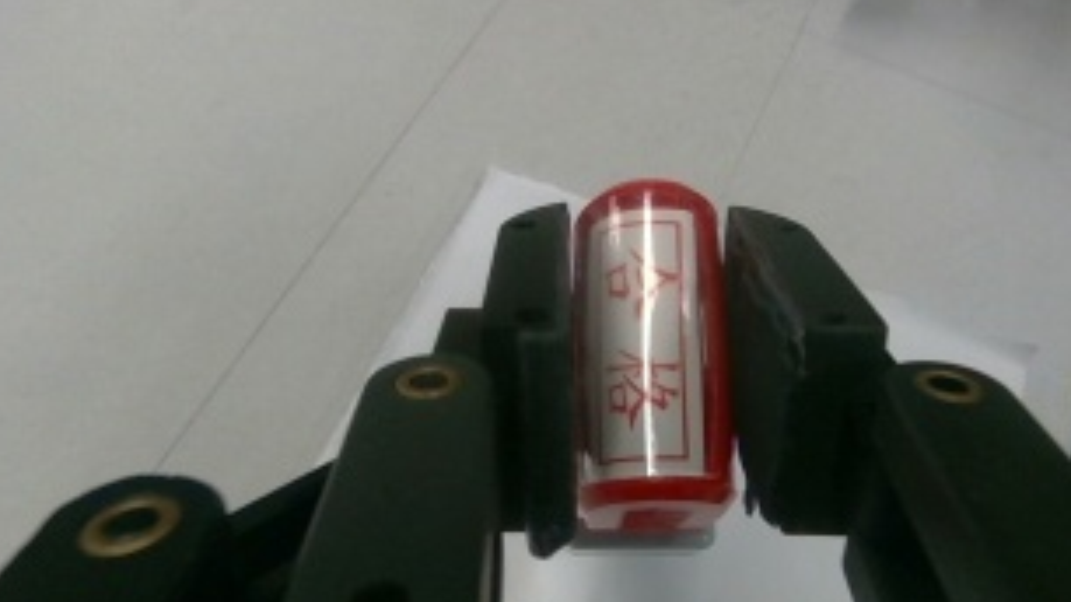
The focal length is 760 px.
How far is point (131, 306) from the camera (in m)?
0.193
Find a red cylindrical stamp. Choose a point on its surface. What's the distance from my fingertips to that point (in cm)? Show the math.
Where the fingertips would meet: at (628, 310), depth ≈ 10.8 cm
Red cylindrical stamp: at (649, 271), depth ≈ 9.9 cm
Ahead = object depth - fingertip depth = 9.9 - 10.8 = -0.9 cm
Right of the fingertips ≈ 0.2 cm
Down from the fingertips ≈ -0.5 cm
Distance = √(ahead² + right² + down²) = √((-0.9)² + 0.2² + (-0.5)²) = 1.0 cm
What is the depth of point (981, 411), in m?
0.075
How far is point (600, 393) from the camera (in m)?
0.097
